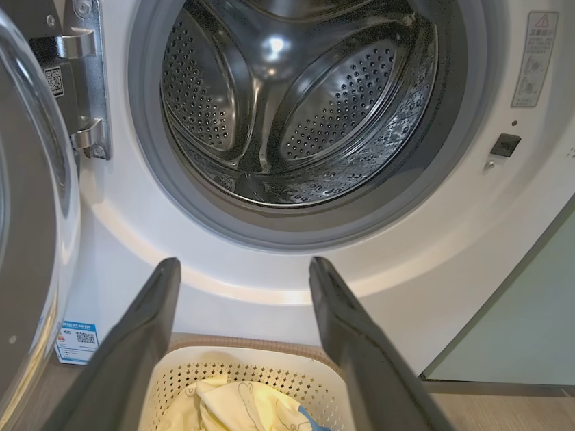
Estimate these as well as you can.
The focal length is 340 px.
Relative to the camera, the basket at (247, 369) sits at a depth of 49.3 cm.
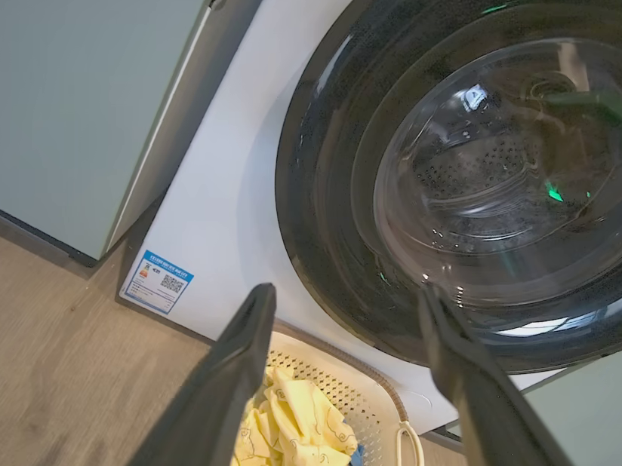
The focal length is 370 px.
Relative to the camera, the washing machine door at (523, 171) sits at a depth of 36.3 cm.
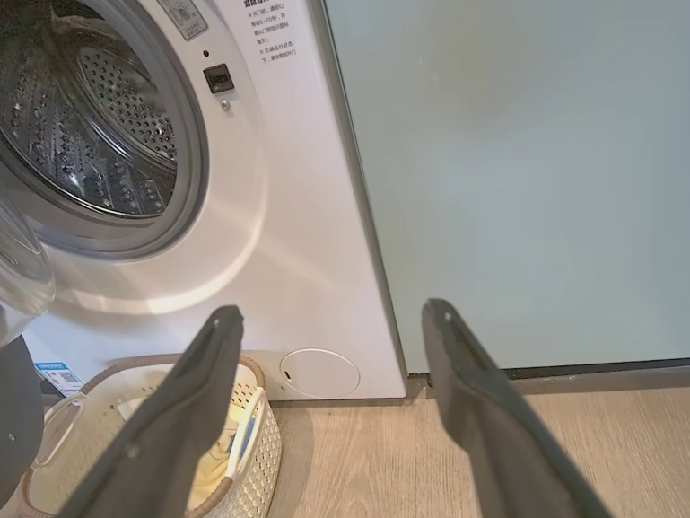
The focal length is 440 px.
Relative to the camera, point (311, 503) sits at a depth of 52.7 cm.
